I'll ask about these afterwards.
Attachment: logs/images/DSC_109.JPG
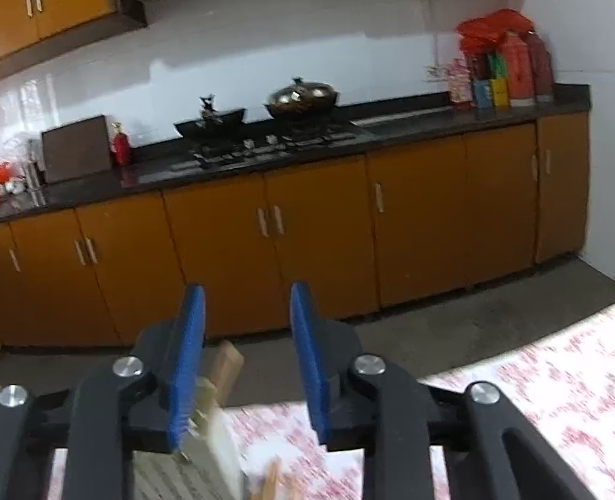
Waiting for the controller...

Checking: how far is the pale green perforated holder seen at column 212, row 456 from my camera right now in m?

0.26 m

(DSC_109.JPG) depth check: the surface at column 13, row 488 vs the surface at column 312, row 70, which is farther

The surface at column 312, row 70

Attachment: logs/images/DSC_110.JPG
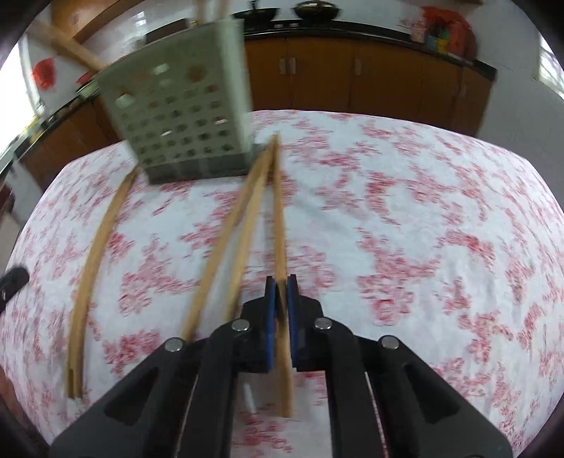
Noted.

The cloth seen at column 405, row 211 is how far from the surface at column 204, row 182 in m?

0.19 m

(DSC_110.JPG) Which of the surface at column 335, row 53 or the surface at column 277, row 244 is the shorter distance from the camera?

The surface at column 277, row 244

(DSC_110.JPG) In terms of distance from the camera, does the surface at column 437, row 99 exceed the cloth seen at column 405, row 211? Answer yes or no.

Yes

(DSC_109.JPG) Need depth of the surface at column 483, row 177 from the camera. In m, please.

1.43 m

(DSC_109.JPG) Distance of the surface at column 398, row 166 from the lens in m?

1.38 m

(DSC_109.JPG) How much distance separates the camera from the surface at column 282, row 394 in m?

1.31 m

